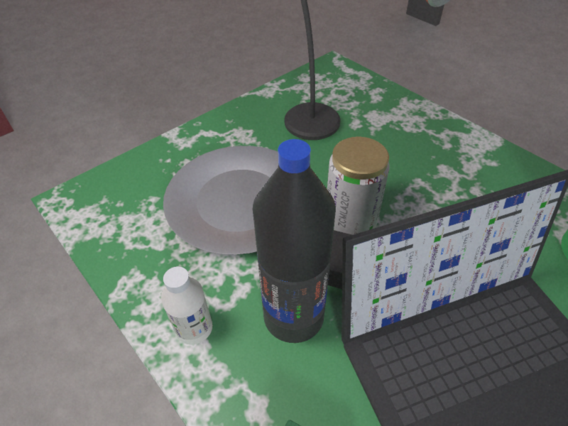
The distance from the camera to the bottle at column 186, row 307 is 543 mm.
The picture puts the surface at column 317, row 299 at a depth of 542 mm.
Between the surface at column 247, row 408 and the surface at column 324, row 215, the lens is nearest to the surface at column 324, row 215.
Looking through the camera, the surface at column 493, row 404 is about 541 mm away.
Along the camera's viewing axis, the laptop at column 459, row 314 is 621 mm out.
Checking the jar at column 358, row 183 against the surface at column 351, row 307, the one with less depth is the surface at column 351, row 307.
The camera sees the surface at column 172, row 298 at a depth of 537 mm.
